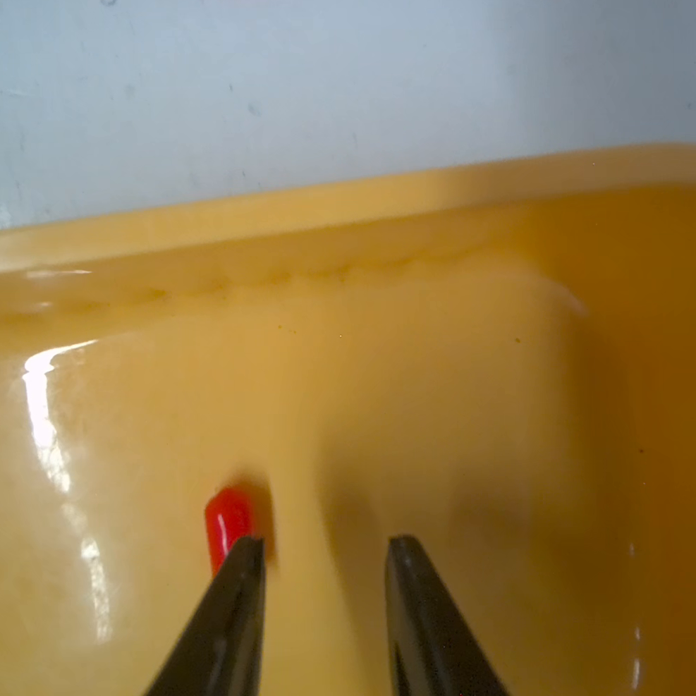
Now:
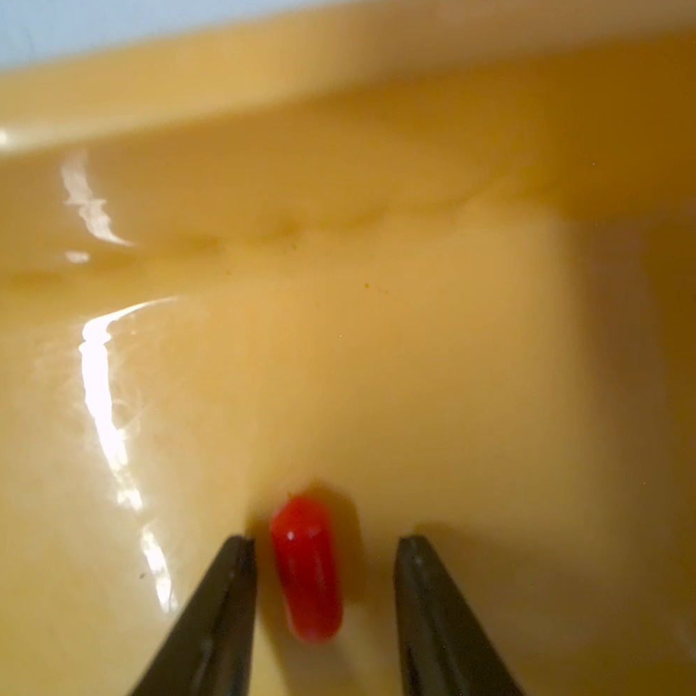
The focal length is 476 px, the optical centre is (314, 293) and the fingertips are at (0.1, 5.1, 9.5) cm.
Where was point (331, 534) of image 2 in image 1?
[248, 518]
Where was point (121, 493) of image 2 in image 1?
[79, 490]
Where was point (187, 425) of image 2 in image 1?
[135, 435]
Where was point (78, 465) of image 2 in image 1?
[44, 467]
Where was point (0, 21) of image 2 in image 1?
out of view
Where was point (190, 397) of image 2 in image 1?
[138, 412]
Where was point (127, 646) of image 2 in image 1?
[78, 620]
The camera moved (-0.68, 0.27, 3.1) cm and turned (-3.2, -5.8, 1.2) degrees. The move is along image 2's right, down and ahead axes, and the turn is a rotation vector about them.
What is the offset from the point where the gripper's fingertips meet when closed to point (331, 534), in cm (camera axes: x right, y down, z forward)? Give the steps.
Match in image 1: (248, 518)
Lens distortion: small
Corrected for the turn = (248, 518) rotated by (3.2, 5.8, -1.2) degrees = (302, 485)
Disparity in y = 485 − 534 = -49 px
Pixels from centre = 485 − 293 = 192 px
Depth = (focal length × move down − pixels from centre × move ahead) ÷ disparity = (476 × 0.27 − 192 × 3.1) ÷ (-49) = (128.52 − 595.2) ÷ (-49) = -466.68 ÷ (-49) = 9.5 cm
Right of the camera ≈ 0.3 cm
Down from the camera ≈ 4.5 cm
Offset = (right, down, depth) − fingertips = (0.3, 4.5, 9.5) − (0.1, 5.1, 9.5) = (0.2, -0.6, 0.0) cm
Between the fingers? yes
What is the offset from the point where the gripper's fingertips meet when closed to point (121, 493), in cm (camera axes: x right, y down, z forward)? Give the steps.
Match in image 1: (79, 490)
Lens distortion: small
Corrected for the turn = (79, 490) rotated by (3.2, 5.8, -1.2) degrees = (144, 456)
Disparity in y = 456 − 493 = -37 px
Pixels from centre = 456 − 293 = 163 px
Depth = (focal length × move down − pixels from centre × move ahead) ÷ disparity = (476 × 0.27 − 163 × 3.1) ÷ (-37) = (128.52 − 505.3) ÷ (-37) = -376.78 ÷ (-37) = 10.2 cm
Right of the camera ≈ -4.1 cm
Down from the camera ≈ 4.0 cm
Offset = (right, down, depth) − fingertips = (-4.1, 4.0, 10.2) − (0.1, 5.1, 9.5) = (-4.2, -1.1, 0.7) cm
Between the fingers? maybe
